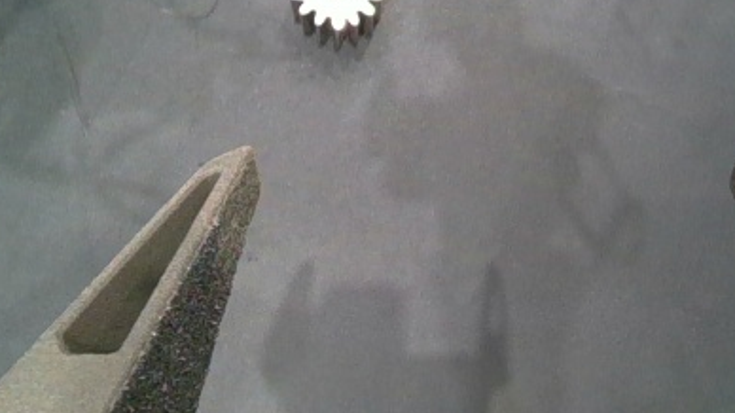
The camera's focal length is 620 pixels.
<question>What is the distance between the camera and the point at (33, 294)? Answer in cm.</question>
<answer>33.5 centimetres</answer>
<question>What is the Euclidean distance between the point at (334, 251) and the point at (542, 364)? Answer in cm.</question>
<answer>13.1 centimetres</answer>
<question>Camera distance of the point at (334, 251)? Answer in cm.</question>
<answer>33.9 centimetres</answer>
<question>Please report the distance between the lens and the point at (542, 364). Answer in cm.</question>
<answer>33.4 centimetres</answer>
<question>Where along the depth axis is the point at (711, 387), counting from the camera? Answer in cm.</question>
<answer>33.3 centimetres</answer>
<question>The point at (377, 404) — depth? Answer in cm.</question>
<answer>33.1 centimetres</answer>
